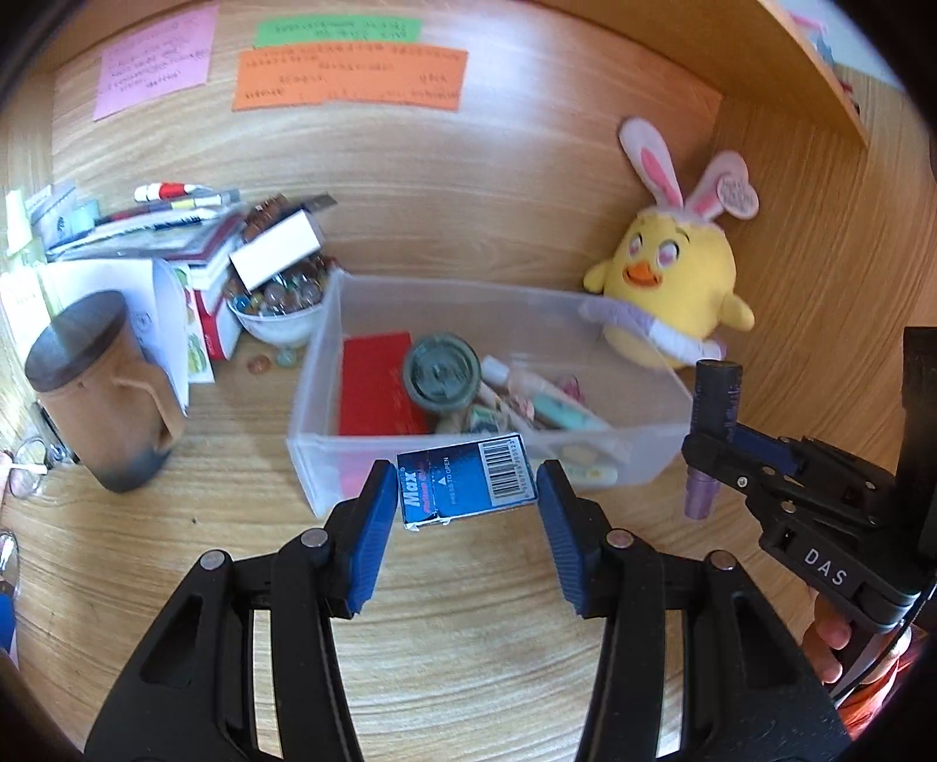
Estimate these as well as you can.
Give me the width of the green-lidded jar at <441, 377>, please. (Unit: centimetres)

approx. 4.0 centimetres

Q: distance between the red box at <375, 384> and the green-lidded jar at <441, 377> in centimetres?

approx. 7.5 centimetres

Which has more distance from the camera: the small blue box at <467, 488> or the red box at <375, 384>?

the red box

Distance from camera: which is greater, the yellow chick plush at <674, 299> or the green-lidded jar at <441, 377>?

the yellow chick plush

